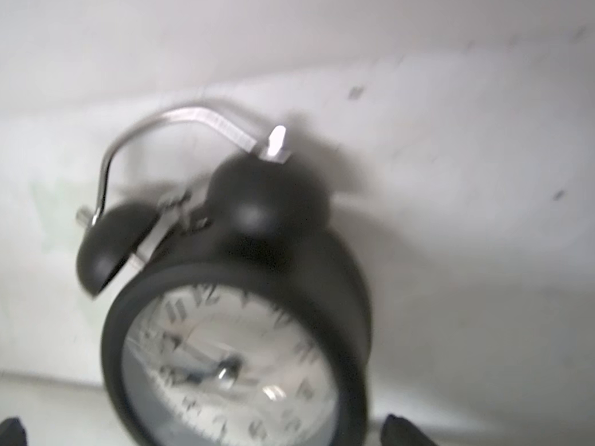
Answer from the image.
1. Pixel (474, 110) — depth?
10.9 centimeters
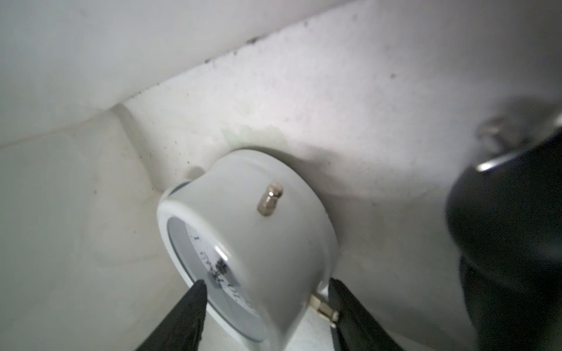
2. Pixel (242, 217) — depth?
8.3 centimeters
